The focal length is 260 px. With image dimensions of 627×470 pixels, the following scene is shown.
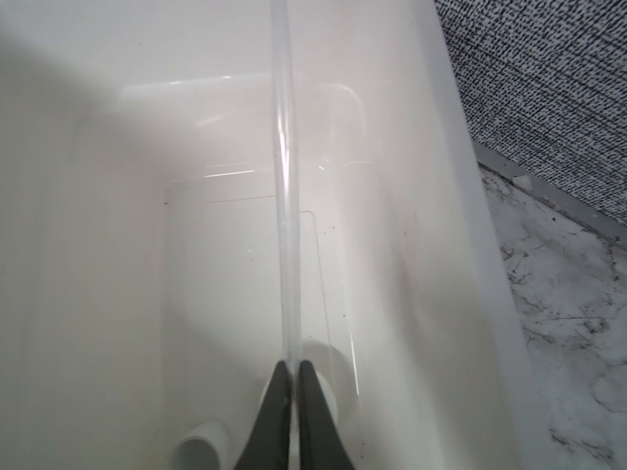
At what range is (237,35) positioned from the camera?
0.474 ft

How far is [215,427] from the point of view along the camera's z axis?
0.778 ft

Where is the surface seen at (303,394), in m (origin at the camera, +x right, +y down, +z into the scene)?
(-0.003, 0.043, 0.077)

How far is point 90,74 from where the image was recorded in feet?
0.485

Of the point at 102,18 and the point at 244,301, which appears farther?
the point at 244,301

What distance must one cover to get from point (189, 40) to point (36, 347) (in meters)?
0.183

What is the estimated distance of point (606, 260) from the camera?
0.293m

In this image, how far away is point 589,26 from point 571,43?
0.045ft

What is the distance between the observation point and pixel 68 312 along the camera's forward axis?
158 mm

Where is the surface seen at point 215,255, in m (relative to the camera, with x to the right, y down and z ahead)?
(-0.101, 0.020, 0.264)

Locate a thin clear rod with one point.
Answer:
(285,183)

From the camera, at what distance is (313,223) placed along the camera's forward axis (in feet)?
0.906

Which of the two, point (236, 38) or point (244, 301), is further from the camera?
point (244, 301)

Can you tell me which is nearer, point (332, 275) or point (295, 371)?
point (295, 371)

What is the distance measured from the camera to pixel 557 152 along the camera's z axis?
294 mm

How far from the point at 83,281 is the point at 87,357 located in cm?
4.8

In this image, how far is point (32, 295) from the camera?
0.447 feet

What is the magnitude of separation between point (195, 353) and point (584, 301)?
1.260ft
